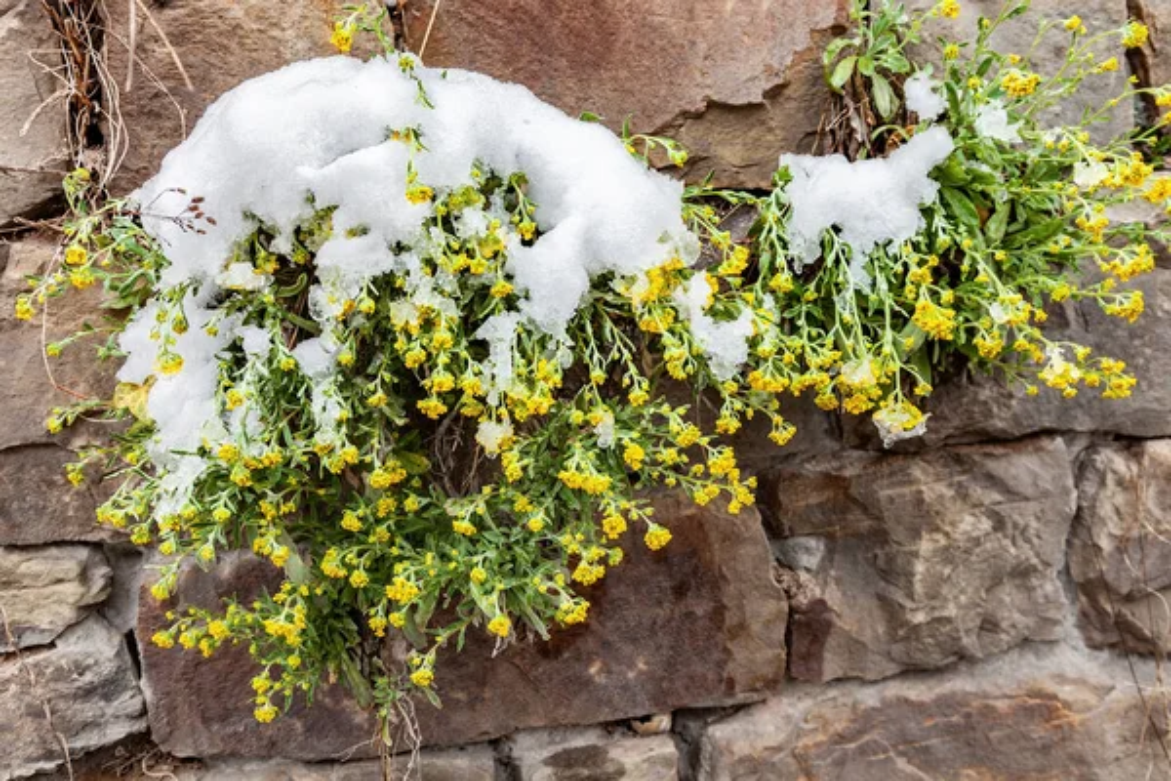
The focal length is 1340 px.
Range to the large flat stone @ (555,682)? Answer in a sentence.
The camera is separated from the large flat stone @ (555,682) by 0.838 m.
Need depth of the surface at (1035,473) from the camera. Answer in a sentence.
The range from the camera to the surface at (1035,473) is 0.854 m.
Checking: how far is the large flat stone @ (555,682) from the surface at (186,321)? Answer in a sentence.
In the real scene, the large flat stone @ (555,682) and the surface at (186,321) are separated by 0.320 m, point to point.
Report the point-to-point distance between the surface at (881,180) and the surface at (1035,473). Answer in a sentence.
Taking depth into account, the surface at (881,180) and the surface at (1035,473) are 0.229 m apart.
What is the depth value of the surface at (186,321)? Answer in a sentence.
Judging by eye, the surface at (186,321) is 0.703 m from the camera.
